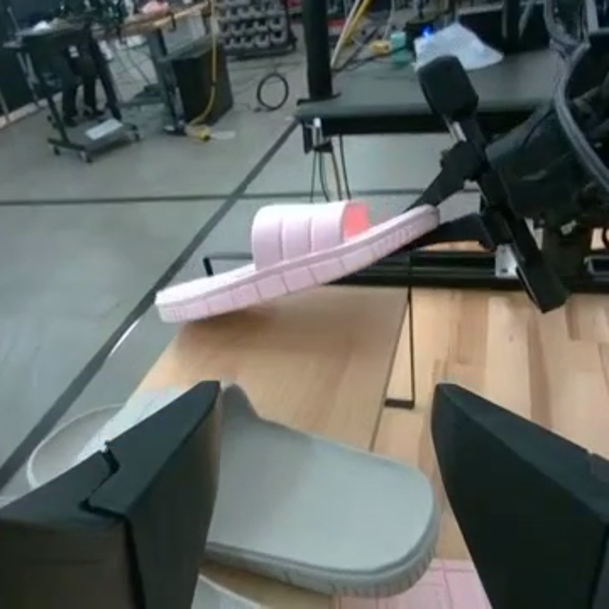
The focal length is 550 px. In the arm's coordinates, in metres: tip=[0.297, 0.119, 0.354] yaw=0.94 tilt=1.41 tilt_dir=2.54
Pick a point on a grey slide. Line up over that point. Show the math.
Grey slide: at (308, 498)
Where the gripper would land: below the picture
Gap right in the picture ≈ -0.026 m
Gap up in the picture ≈ 0.130 m
Picture right, in the arm's axes = (cos(yaw), sin(yaw)) = (cos(0.94), sin(0.94)) = (0.590, 0.808)
Picture up, in the arm's axes = (-sin(yaw), cos(yaw)) = (-0.808, 0.590)
Move = gap right · picture right + gap up · picture up = -0.026 · (0.590, 0.808) + 0.130 · (-0.808, 0.590) = (-0.120, 0.056) m
Target = tip + move = (0.297, 0.119) + (-0.120, 0.056) = (0.177, 0.175) m
Distance to move = √((-0.120)² + 0.056²) = 0.132 m
Lined up before the move (within 0.02 m)? 0.132 ≥ 0.02, so no
